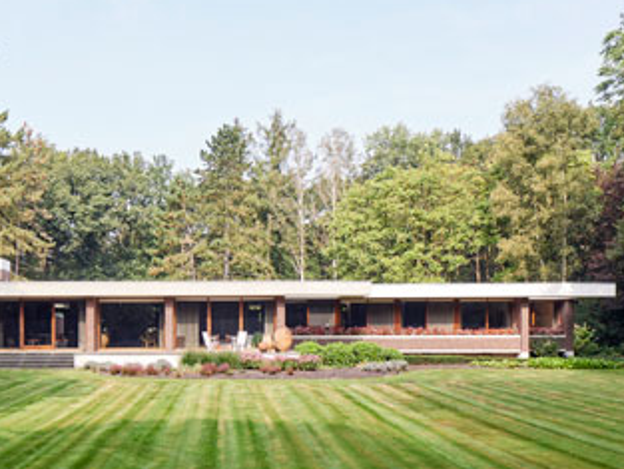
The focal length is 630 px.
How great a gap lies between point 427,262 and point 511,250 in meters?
5.35

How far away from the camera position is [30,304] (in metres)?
26.2

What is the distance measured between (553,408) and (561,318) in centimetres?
1856

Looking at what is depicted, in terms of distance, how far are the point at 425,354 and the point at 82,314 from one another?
49.0 ft

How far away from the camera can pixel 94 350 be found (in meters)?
24.3

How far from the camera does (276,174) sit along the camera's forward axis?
45022mm

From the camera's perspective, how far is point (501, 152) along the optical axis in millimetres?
40655

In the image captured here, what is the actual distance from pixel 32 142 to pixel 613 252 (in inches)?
1501

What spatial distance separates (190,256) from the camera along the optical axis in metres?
42.9

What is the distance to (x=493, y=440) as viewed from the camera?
33.6ft

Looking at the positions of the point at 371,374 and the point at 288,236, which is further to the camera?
the point at 288,236

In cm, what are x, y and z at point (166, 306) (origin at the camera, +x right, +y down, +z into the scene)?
(-606, 299, 2552)

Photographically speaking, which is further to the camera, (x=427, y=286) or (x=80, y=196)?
(x=80, y=196)

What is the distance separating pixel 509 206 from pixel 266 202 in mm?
15176

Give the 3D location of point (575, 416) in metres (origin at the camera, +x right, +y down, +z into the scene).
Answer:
(4.87, 3.43, 12.83)

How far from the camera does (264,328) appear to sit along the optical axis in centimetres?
2827

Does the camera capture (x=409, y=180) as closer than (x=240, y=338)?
No

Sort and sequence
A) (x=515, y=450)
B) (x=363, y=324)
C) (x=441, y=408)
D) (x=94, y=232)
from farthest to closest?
(x=94, y=232), (x=363, y=324), (x=441, y=408), (x=515, y=450)

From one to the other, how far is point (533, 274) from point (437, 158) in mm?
13105

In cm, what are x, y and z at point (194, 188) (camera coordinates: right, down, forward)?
(-880, -341, 4609)

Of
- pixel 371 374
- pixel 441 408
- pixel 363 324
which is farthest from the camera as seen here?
pixel 363 324

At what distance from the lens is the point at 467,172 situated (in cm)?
4611

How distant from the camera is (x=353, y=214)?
4184 centimetres
